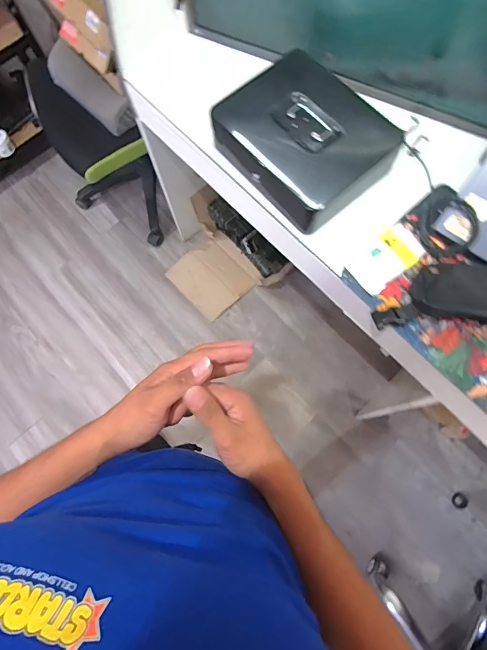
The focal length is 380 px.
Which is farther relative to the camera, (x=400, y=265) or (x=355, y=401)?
(x=355, y=401)

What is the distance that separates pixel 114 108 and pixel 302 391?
110.1 centimetres

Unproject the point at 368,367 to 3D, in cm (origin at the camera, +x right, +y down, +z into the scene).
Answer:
(46.5, 15.9, 141.2)

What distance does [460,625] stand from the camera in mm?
1117

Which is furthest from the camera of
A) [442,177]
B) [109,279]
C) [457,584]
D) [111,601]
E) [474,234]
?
[109,279]

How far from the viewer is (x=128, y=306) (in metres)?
1.480

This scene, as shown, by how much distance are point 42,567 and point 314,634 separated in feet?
0.555

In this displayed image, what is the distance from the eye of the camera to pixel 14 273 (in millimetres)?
1523

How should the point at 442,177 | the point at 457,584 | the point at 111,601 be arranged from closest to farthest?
the point at 111,601 < the point at 442,177 < the point at 457,584

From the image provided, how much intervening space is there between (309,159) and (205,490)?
580 millimetres

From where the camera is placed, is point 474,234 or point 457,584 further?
point 457,584

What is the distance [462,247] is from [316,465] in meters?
0.902

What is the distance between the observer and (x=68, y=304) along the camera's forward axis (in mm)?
1462

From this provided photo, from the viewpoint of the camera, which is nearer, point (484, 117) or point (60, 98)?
point (484, 117)

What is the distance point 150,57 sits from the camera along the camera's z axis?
32.59 inches

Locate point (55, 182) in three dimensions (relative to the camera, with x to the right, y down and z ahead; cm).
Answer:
(-81.5, -61.5, 164.3)

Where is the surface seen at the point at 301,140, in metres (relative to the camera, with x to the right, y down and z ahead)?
(0.104, -0.334, 0.688)

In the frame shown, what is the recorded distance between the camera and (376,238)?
2.341 ft

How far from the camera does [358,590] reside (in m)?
0.350

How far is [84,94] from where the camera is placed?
1.159 m

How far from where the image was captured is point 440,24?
2.137 ft

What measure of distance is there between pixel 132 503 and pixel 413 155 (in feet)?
2.529

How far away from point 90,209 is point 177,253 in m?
0.424
